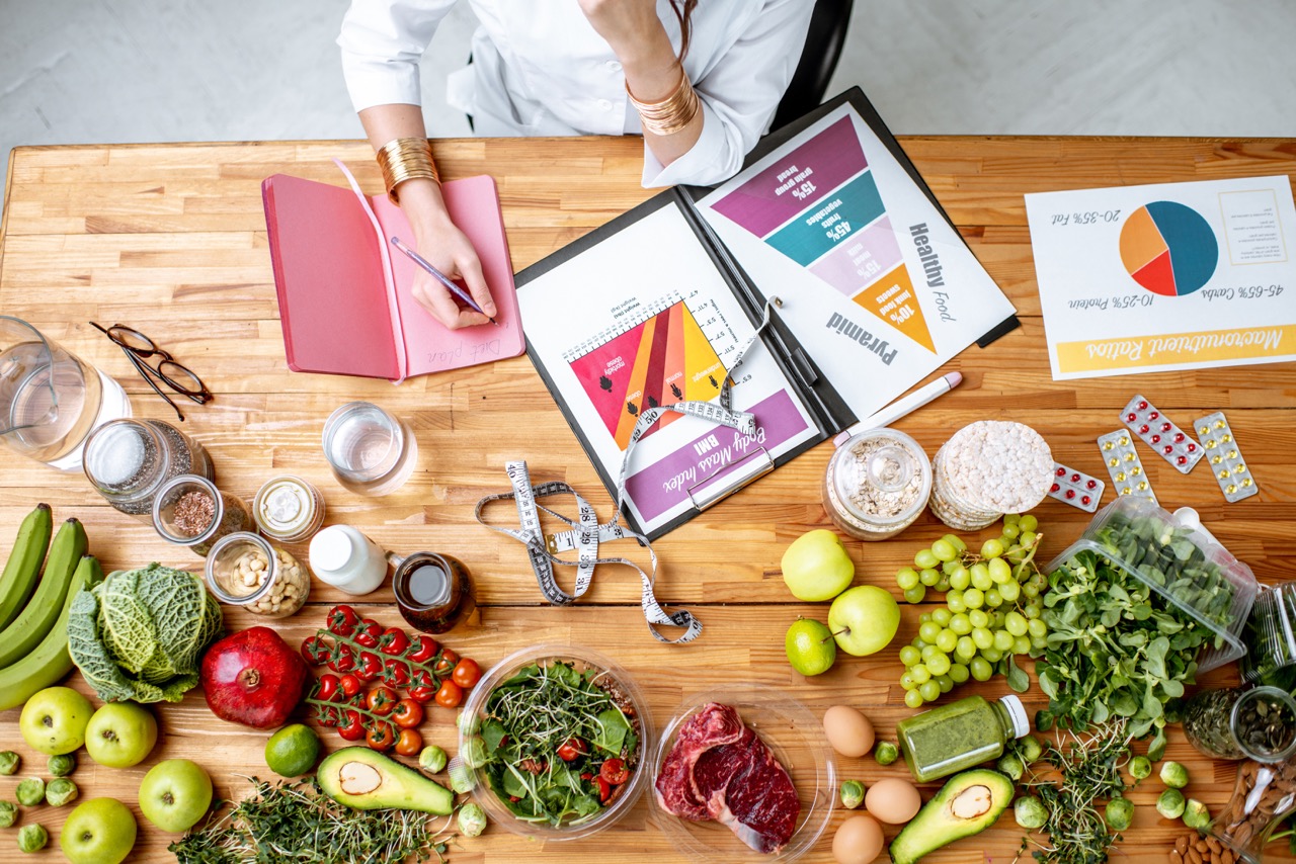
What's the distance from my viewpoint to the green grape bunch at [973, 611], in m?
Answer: 0.93 m
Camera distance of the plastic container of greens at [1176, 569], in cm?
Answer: 89 cm
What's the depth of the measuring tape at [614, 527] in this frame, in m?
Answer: 0.97 m
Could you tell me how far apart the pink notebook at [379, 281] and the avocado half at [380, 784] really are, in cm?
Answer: 51 cm
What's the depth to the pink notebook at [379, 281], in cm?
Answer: 103 cm
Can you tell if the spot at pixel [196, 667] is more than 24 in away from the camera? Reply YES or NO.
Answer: YES
